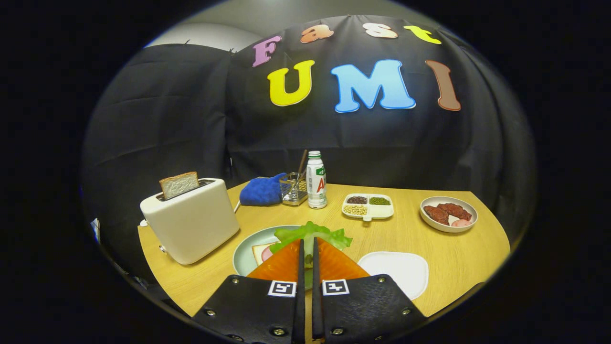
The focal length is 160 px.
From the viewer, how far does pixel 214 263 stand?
24.3cm

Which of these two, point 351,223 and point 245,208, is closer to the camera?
point 351,223

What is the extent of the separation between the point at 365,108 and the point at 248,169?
0.806m

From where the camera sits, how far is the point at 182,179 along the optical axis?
274mm

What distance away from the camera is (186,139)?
73.7 centimetres

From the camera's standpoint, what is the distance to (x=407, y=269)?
0.194m

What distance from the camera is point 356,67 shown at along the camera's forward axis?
1.651 feet

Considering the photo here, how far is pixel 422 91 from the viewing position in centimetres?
41.4

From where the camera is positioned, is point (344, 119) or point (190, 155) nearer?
point (344, 119)

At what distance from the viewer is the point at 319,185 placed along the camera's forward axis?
0.473 metres

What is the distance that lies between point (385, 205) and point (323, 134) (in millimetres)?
435

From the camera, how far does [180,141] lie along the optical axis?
0.699 meters

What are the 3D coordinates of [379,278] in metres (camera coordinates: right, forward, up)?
(0.038, 0.062, -0.063)

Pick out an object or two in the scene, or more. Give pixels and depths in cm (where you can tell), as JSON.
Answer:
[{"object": "wire holder", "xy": [293, 188]}, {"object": "flat white tray", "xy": [398, 269], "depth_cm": 20.0}, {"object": "round bowl", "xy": [448, 213]}, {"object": "white bottle", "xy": [316, 180], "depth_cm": 46.8}, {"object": "pale green plate", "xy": [246, 253], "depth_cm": 27.0}, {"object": "white toaster", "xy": [191, 219], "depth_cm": 23.5}]

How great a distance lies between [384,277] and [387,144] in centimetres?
61.2

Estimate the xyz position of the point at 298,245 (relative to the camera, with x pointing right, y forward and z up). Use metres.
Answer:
(-0.011, 0.129, -0.070)

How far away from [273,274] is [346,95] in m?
0.715

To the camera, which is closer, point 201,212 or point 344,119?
point 201,212
